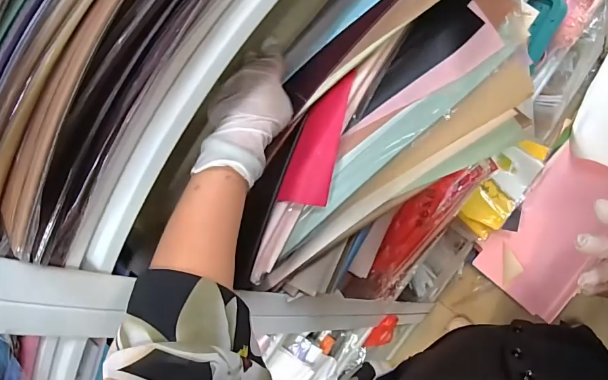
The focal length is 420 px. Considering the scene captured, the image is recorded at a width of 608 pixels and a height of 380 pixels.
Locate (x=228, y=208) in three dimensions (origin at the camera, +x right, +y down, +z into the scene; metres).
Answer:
(-0.066, 0.015, 0.358)

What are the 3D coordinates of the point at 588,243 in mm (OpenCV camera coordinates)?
(237, 41, 286)

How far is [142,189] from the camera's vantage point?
33.5 centimetres

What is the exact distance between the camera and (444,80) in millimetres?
460

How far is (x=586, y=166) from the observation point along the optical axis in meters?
1.058

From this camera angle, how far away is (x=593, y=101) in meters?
1.031

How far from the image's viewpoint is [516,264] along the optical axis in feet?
3.702

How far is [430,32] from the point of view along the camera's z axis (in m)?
0.462

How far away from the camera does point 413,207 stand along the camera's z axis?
829 mm

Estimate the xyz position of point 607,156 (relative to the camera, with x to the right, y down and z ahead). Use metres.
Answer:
(0.892, -0.126, 0.994)

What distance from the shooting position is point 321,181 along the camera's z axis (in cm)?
47.8

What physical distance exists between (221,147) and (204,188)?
0.039 metres

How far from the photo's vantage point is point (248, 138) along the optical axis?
375 mm

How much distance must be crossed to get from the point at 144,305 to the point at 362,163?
0.293 meters
